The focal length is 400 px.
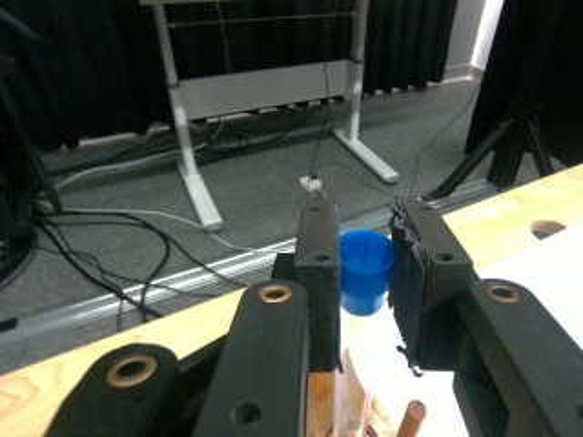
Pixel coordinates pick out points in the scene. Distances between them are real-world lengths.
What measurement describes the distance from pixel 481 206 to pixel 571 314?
0.184 metres

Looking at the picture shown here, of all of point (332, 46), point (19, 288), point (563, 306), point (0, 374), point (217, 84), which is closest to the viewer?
point (563, 306)

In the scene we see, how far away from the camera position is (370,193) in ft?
5.119

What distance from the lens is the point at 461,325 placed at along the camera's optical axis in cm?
7.2

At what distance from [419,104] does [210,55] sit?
1218 mm

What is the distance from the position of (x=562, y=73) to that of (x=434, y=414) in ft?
4.484

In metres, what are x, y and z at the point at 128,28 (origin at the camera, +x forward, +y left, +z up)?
(1.738, 0.685, 0.807)

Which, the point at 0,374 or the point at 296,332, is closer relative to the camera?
the point at 296,332

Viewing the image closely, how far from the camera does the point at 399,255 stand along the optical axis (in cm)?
9.0

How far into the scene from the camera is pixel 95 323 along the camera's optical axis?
3.664ft

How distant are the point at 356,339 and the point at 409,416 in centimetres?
11.7

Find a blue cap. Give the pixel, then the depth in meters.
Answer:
(365,268), 0.092 meters

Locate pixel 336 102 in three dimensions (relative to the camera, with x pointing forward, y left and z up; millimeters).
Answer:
(2311, -266, 679)

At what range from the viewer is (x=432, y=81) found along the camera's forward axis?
2.473m

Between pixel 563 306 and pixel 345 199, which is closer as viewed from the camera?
pixel 563 306

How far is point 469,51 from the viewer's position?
100.25 inches

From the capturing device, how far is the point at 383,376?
27.6 cm

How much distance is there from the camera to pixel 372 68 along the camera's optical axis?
2250mm
